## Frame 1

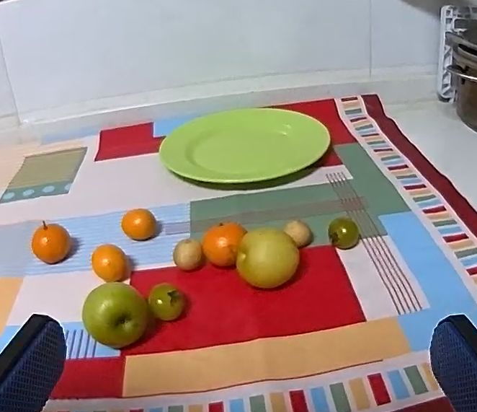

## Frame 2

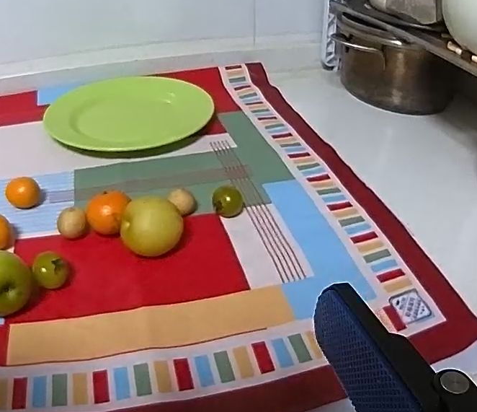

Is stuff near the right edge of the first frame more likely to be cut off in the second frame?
no
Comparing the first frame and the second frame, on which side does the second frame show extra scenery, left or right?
right
